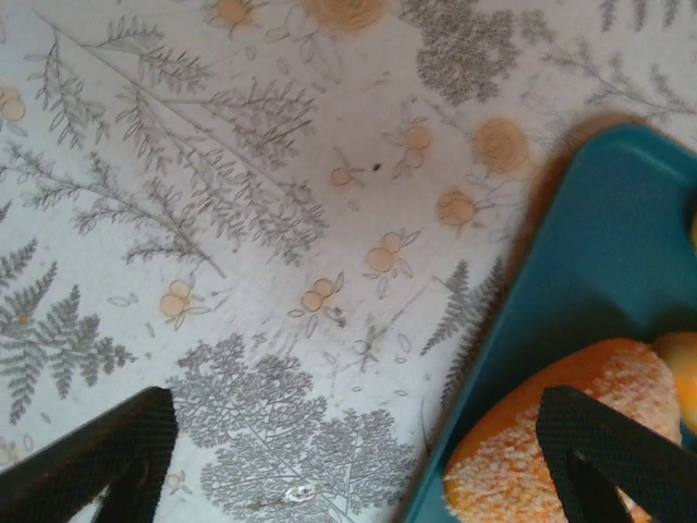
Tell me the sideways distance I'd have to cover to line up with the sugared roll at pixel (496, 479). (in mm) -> 56 millimeters right.
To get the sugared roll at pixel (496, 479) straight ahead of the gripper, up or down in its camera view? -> Down.
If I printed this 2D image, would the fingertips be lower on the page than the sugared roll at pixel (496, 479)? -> No.
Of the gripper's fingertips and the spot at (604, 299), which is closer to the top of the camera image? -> The spot at (604, 299).
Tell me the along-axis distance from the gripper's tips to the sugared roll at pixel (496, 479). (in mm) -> Approximately 40 millimeters.
